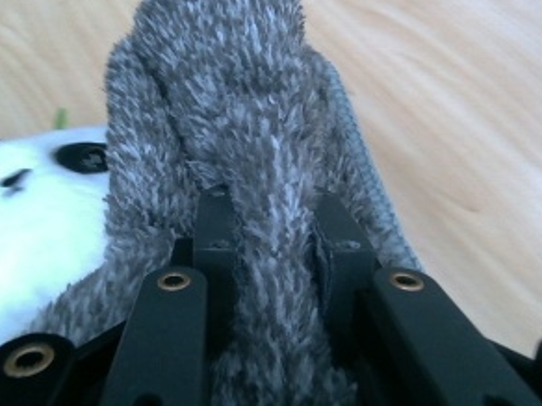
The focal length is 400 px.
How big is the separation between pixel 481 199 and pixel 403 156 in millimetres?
46

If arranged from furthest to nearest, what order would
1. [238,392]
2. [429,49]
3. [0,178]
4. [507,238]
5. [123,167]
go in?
[429,49] > [507,238] > [0,178] > [123,167] > [238,392]

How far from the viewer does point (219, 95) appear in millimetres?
94

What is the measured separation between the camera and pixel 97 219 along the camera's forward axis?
9.4 cm

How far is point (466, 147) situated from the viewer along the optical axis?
0.790 ft

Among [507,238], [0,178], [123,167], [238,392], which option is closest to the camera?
[238,392]

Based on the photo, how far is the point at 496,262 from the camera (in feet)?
0.700

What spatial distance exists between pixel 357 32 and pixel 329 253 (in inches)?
9.39

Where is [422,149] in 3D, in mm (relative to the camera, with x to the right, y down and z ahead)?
(86, -31, 240)

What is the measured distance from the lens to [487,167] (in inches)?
9.26

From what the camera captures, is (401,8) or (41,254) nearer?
(41,254)

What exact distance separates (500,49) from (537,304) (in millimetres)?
163

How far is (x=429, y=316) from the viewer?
0.066m

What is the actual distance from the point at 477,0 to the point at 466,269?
196mm

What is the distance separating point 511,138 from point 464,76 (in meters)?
0.048

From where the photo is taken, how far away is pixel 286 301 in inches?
3.16

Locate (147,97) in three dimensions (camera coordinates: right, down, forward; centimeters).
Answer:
(-3.2, -2.7, 10.1)

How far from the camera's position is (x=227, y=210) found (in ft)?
0.288

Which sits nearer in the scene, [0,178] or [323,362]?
[323,362]

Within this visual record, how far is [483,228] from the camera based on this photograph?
22.1cm

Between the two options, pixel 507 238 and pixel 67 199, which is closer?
pixel 67 199

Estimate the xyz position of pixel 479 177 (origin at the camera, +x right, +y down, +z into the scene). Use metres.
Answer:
(0.114, -0.014, 0.233)

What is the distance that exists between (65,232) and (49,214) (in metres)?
0.019
